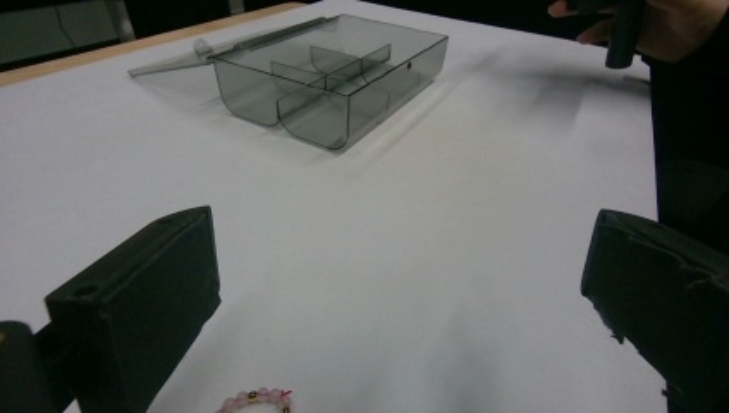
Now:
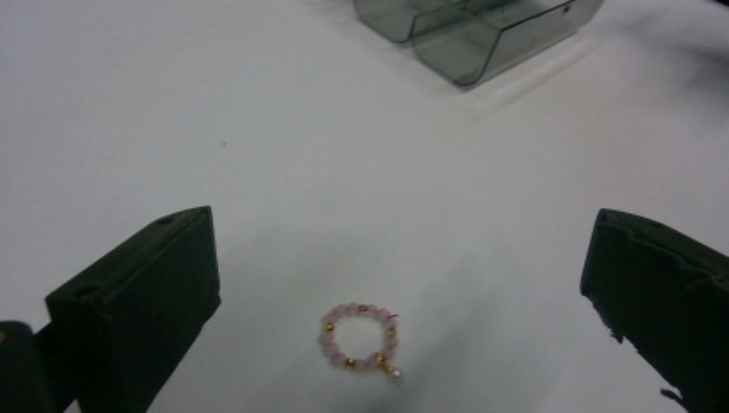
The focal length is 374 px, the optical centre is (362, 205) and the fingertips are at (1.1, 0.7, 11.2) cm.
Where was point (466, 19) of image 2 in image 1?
[327, 94]
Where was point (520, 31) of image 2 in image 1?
[370, 92]
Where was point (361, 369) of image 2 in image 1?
out of view
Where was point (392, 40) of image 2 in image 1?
[265, 125]
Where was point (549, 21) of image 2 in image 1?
[398, 78]
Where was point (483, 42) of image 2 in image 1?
[343, 108]
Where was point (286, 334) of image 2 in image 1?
out of view
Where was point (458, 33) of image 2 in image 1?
[327, 105]
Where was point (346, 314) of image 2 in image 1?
[236, 406]
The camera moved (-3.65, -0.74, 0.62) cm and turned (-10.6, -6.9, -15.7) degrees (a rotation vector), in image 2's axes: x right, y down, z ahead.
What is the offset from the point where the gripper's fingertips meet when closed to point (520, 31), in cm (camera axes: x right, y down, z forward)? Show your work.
Same point in image 1: (370, 92)
Lens distortion: small
Without the rotation = (370, 92) rotated by (10.6, 6.9, 15.7) degrees = (461, 23)
Shift in x = 461 − 520 = -59 px
Pixels from centre = 461 − 362 = 99 px
Depth = (focal length × move right − pixels from centre × move ahead) ÷ shift = (374 × (-3.65) − 99 × 0.62) ÷ (-59) = (-1365.1 − 61.38) ÷ (-59) = -1426.48 ÷ (-59) = 24.2 cm
Right of the camera ≈ 10.3 cm
Down from the camera ≈ -11.4 cm
Offset = (right, down, depth) − fingertips = (10.3, -11.4, 24.2) − (1.1, 0.7, 11.2) = (9.2, -12.1, 13.0) cm
Would the fingertips close on that exact spot? no
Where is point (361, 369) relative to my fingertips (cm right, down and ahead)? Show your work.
Same point in image 1: out of view, so can't triangulate
Depth ≈ 12.9 cm
Right of the camera = (x − centre x) × depth ÷ focal length = (361 − 362) × 12.9 ÷ 374 = 0.0 cm
Down from the camera = (y − centre y) × depth ÷ focal length = (369 − 205) × 12.9 ÷ 374 = 5.7 cm
Offset = (right, down, depth) − fingertips = (0.0, 5.7, 12.9) − (1.1, 0.7, 11.2) = (-1.1, 5.0, 1.7) cm
Would the fingertips close on that exact spot? no
